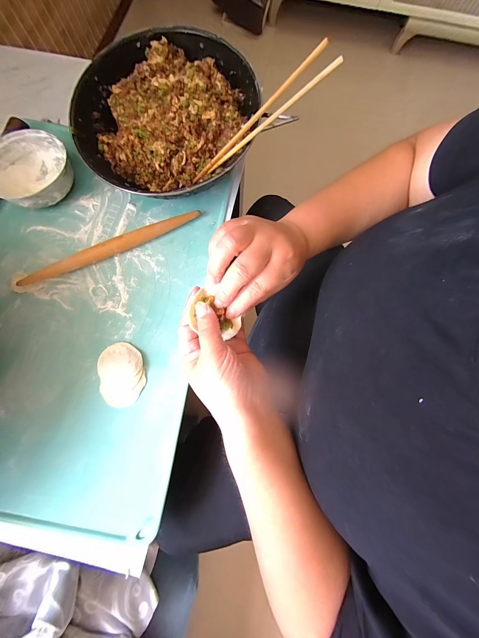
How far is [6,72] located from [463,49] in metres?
2.212

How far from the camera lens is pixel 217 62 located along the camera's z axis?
0.411 meters

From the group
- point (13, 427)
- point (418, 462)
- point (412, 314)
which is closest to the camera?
point (418, 462)

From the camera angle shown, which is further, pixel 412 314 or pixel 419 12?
pixel 419 12

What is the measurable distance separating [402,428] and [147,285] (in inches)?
15.60

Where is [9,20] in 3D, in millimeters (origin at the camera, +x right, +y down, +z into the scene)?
(-894, -1158, 899)

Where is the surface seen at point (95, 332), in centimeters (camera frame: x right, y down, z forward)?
(-24.2, 2.3, 39.0)

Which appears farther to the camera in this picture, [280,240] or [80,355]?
[80,355]

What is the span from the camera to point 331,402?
175 mm

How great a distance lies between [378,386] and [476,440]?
4.9cm

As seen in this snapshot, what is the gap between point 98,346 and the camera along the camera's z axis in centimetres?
38.5

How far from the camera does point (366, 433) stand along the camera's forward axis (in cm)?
15.0

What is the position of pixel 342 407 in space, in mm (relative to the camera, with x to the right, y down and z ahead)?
(74, 64, 167)

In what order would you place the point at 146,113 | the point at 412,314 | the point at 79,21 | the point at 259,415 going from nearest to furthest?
the point at 412,314, the point at 259,415, the point at 146,113, the point at 79,21

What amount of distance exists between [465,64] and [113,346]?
93.47 inches

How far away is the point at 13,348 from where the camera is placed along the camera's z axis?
37.9 cm

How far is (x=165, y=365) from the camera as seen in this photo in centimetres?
38.3

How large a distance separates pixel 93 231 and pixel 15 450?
375 millimetres

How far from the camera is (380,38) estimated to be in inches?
52.89

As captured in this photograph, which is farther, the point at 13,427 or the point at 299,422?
the point at 13,427

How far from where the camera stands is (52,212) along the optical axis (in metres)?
0.441

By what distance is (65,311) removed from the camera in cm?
39.6

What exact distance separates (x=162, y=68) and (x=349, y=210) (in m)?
0.441
